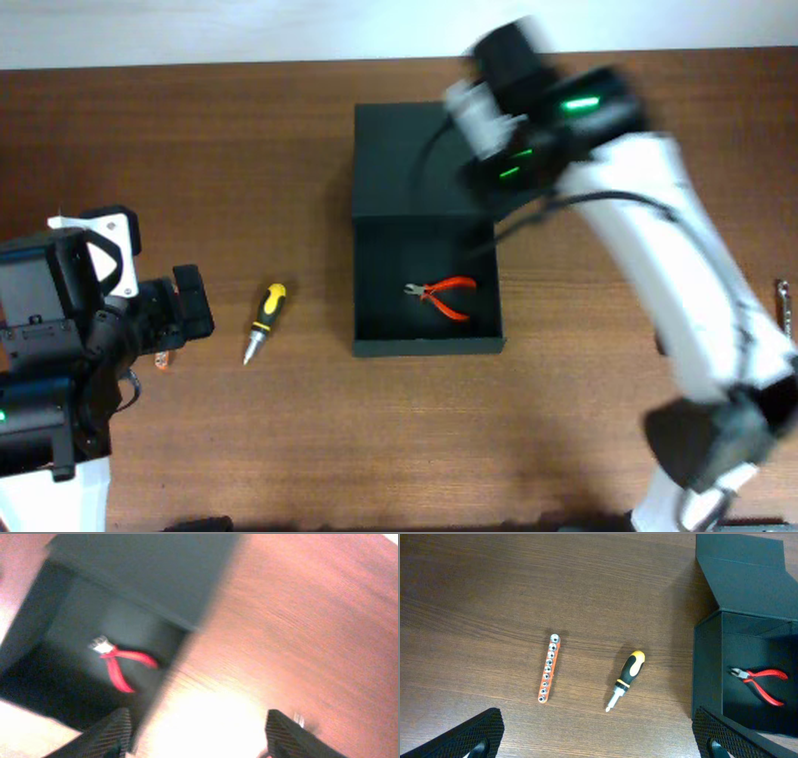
distance from camera to point x=724, y=700? Roughly is fine.
Answer: 15in
Based on this photo, what's the distance between the screwdriver @ x=625, y=680 and point x=595, y=685? Roughly is fine.
Answer: 2in
Assess if point x=593, y=720 is at a larger distance from the camera than point x=707, y=602. True or false?
Answer: false
How far into the scene is the screwdriver @ x=625, y=680, counting from the camera? Roughly is fine.
Answer: 14in
I need to know which is nearer the camera, point x=535, y=667 or point x=547, y=558.
Answer: point x=535, y=667
